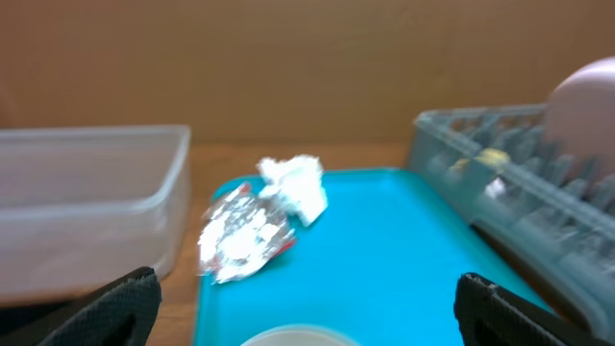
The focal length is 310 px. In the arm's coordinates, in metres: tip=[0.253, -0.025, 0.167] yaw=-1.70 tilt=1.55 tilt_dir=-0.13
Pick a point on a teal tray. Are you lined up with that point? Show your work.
Teal tray: at (361, 282)
Spot straight below the gripper: below the picture
Gap right in the picture ≈ 0.066 m
Gap up in the picture ≈ 0.163 m
Picture right, in the arm's axes = (cos(yaw), sin(yaw)) = (cos(-1.70), sin(-1.70)) = (-0.129, -0.992)
Picture up, in the arm's axes = (-sin(yaw), cos(yaw)) = (0.992, -0.129)
Move = gap right × picture right + gap up × picture up = 0.066 × (-0.129, -0.992) + 0.163 × (0.992, -0.129) = (0.153, -0.086) m
Goal = tip + move = (0.253, -0.025) + (0.153, -0.086) = (0.406, -0.111) m
Distance to move = √(0.153² + (-0.086)²) = 0.176 m
Lined up (within 0.02 m)? 0.176 ≥ 0.02, so no
